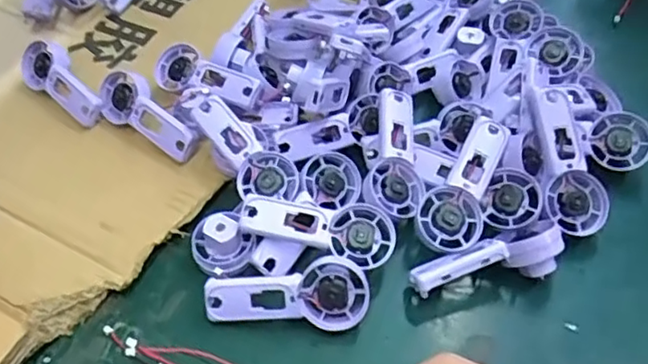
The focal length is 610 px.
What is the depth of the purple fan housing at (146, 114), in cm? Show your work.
Endpoints: (101, 85), (198, 142)
True size ~ 8.3 cm
Size in pixels = sqrt((198 - 101)**2 + (142 - 85)**2) = 113 px
Depth = focal length * true size / size in pixels = 610 * 8.3 / 113 = 44.8 cm
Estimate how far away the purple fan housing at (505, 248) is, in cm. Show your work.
Endpoints: (412, 288), (564, 242)
True size ~ 9.4 cm
Size in pixels = sqrt((564 - 412)**2 + (288 - 242)**2) = 159 px
Depth = focal length * true size / size in pixels = 610 * 9.4 / 159 = 36.1 cm
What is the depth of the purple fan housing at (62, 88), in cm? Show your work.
Endpoints: (24, 51), (101, 108)
True size ~ 7.5 cm
Size in pixels = sqrt((101 - 24)**2 + (108 - 51)**2) = 96 px
Depth = focal length * true size / size in pixels = 610 * 7.5 / 96 = 47.7 cm
